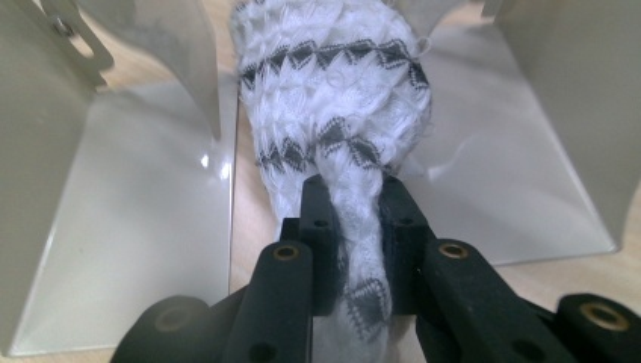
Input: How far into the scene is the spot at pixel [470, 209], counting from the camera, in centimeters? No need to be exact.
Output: About 14cm.
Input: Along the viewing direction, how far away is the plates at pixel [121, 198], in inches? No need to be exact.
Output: Depth: 6in.
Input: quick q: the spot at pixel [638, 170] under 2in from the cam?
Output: no
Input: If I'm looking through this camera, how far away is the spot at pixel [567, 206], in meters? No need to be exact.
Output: I'd estimate 0.14m.
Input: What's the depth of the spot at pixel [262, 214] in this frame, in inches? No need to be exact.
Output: 6in, roughly.
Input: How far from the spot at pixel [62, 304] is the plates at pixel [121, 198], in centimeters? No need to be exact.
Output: It's about 5cm.
